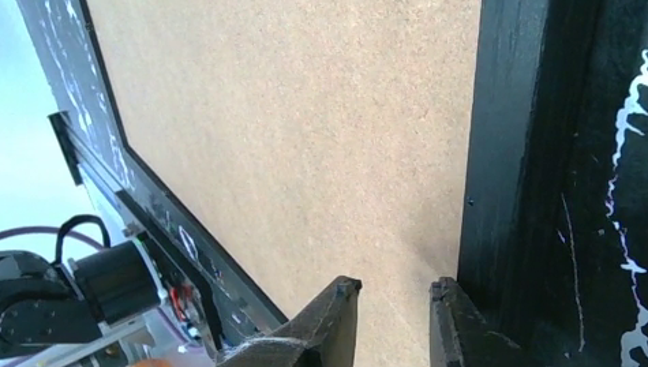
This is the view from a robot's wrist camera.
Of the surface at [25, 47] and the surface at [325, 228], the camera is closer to the surface at [325, 228].
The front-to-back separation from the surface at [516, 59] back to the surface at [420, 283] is 6 cm.
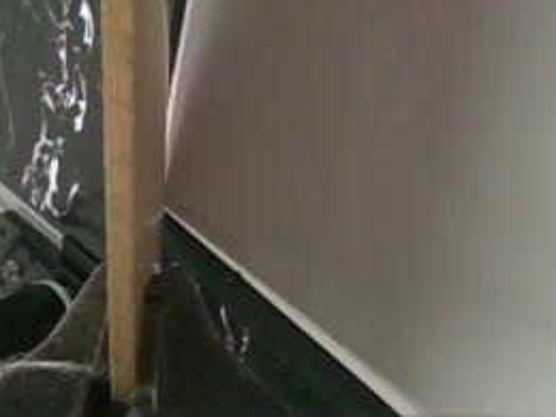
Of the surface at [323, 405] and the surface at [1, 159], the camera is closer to the surface at [323, 405].
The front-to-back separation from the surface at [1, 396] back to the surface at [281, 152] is 31 cm.
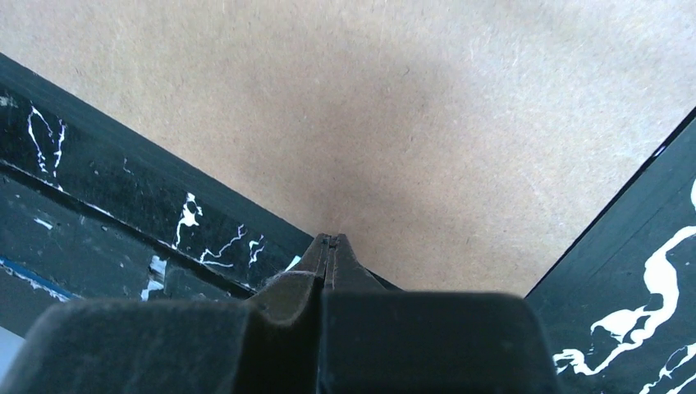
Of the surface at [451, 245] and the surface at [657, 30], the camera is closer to the surface at [657, 30].
